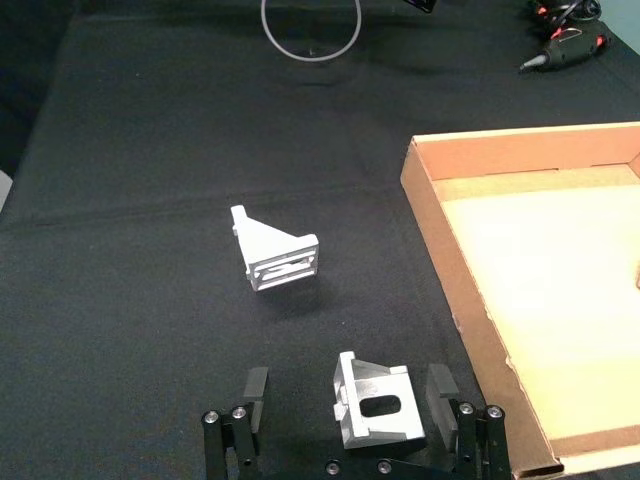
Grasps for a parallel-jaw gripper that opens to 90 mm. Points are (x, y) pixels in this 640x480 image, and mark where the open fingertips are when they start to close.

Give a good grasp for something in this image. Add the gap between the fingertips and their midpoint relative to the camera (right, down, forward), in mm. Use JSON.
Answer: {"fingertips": [[219, 238], [321, 283]], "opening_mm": 69, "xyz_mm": [-30, 12, 236]}

